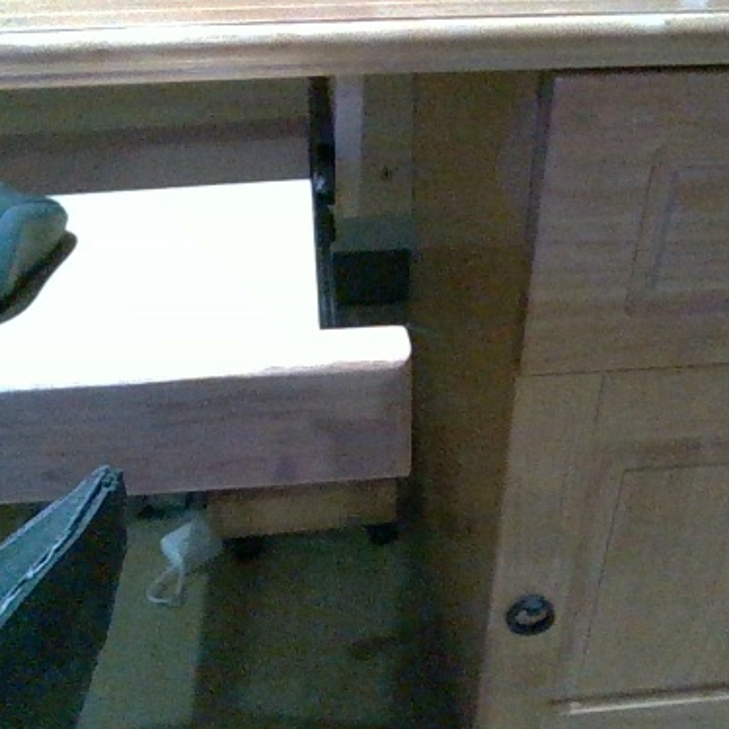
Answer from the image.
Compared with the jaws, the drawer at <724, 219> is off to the right.
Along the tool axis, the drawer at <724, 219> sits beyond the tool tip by 0.347 m.
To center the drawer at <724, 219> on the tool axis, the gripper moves 0.196 m right and 0.104 m down.
